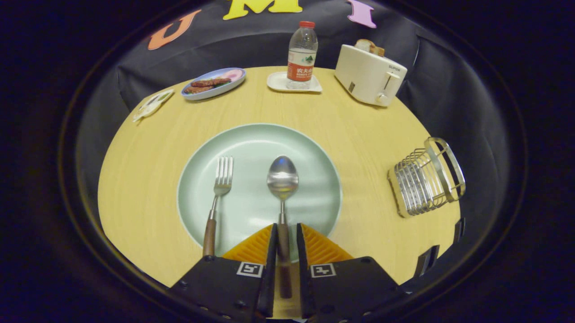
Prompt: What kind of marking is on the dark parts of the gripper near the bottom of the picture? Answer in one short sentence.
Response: They carry square black and white markers.

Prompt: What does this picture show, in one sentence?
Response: A robot gripper reaches over a wooden table set with a plate, a fork and a spoon, with a bottle, a toaster, a wire basket and a plate of food around them.

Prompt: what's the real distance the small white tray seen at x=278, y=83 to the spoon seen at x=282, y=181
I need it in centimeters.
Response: 32 centimetres.

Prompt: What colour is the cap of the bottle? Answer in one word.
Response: Red

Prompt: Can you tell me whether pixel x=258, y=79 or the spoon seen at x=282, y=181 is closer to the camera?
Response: The spoon seen at x=282, y=181.

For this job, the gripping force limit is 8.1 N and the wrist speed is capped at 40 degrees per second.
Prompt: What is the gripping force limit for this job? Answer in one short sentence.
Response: The gripping force limit is 8.1 N.

